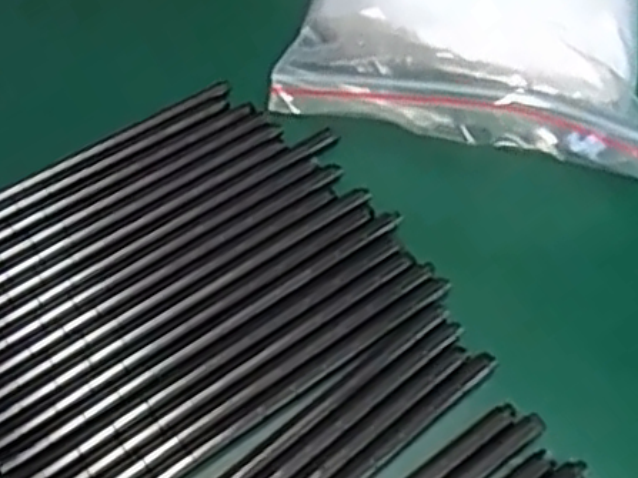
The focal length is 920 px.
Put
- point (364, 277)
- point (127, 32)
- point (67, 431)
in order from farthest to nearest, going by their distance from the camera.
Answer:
point (127, 32) > point (364, 277) > point (67, 431)

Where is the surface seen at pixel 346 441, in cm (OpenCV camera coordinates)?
(0.8, 6.7, 31.4)

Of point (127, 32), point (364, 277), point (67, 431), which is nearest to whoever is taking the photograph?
point (67, 431)

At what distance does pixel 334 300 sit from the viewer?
34.4 cm

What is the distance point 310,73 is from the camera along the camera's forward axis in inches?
15.45

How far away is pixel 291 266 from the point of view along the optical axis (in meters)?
0.352

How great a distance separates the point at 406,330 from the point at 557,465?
0.215 feet

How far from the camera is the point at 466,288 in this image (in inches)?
13.99

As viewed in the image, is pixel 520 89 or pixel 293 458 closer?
pixel 293 458

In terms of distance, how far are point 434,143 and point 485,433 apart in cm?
12.9

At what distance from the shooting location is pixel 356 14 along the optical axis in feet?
1.283

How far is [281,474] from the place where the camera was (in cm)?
30.6

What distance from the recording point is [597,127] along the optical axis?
0.368 m

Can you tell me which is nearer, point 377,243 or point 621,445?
point 621,445

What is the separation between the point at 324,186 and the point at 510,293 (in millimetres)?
82

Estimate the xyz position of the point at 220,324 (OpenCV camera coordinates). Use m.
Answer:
(-0.036, 0.031, 0.335)

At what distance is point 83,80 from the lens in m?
0.458

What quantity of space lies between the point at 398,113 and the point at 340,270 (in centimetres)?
8.3

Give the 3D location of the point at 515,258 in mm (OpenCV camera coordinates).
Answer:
(74, 7, 366)

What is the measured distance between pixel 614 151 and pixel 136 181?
185mm

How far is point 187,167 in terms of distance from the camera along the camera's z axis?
37.2 cm

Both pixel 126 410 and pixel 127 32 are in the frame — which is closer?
pixel 126 410

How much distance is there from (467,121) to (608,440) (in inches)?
5.54
